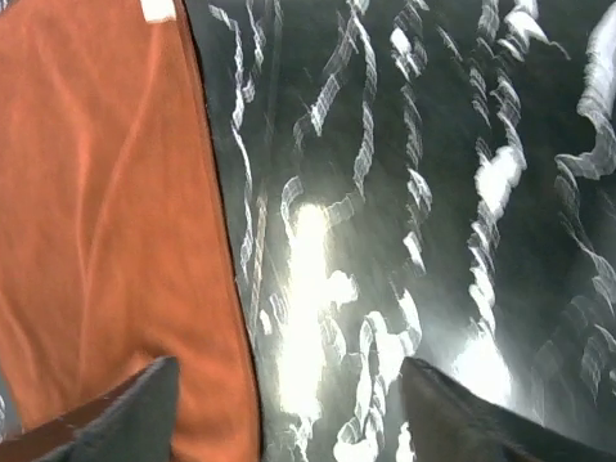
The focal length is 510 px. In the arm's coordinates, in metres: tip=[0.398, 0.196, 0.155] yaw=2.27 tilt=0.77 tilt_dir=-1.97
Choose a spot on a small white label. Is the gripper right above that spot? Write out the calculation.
Small white label: at (165, 8)
Spot straight below the gripper: (396, 292)
Offset right in the image ≈ -0.137 m
Offset up in the image ≈ 0.161 m
Image right, in the arm's axes = (cos(yaw), sin(yaw)) = (cos(2.27), sin(2.27)) = (-0.644, 0.765)
Image up, in the arm's axes = (-sin(yaw), cos(yaw)) = (-0.765, -0.644)
Move = offset right · image right + offset up · image up = -0.137 · (-0.644, 0.765) + 0.161 · (-0.765, -0.644) = (-0.035, -0.208) m
Goal = tip + move = (0.398, 0.196) + (-0.035, -0.208) = (0.363, -0.012) m
Length of the move = √((-0.035)² + (-0.208)²) = 0.211 m
Lined up (within 0.02 m)? 0.211 ≥ 0.02, so no
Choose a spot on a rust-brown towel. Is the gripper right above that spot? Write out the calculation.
Rust-brown towel: at (55, 144)
Spot straight below the gripper: (396, 292)
Offset right in the image ≈ -0.235 m
Offset up in the image ≈ 0.090 m
Image right, in the arm's axes = (cos(yaw), sin(yaw)) = (cos(2.27), sin(2.27)) = (-0.644, 0.765)
Image up, in the arm's axes = (-sin(yaw), cos(yaw)) = (-0.765, -0.644)
Move = offset right · image right + offset up · image up = -0.235 · (-0.644, 0.765) + 0.090 · (-0.765, -0.644) = (0.082, -0.238) m
Goal = tip + move = (0.398, 0.196) + (0.082, -0.238) = (0.480, -0.042) m
Length of the move = √(0.082² + (-0.238)²) = 0.252 m
Lined up (within 0.02 m)? 0.252 ≥ 0.02, so no
